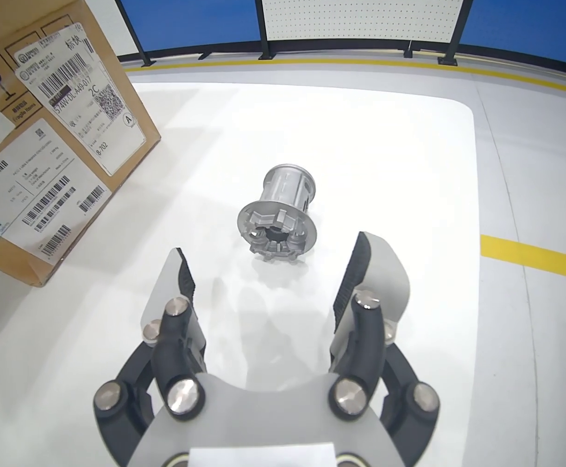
1. At what distance from the camera does the surface at 302,185 appear? (in millimeters) A rough figure will do.
From the viewpoint of this photo, the surface at 302,185 is 173 mm away.
2. At what distance from the camera does the surface at 304,129 appear? (in millimeters) A rough figure will do.
From the viewpoint of this photo, the surface at 304,129 is 275 mm away.
3. At what distance from the camera does the surface at 122,383 appear? (in millimeters) A rough figure will do.
From the viewpoint of this photo, the surface at 122,383 is 68 mm away.
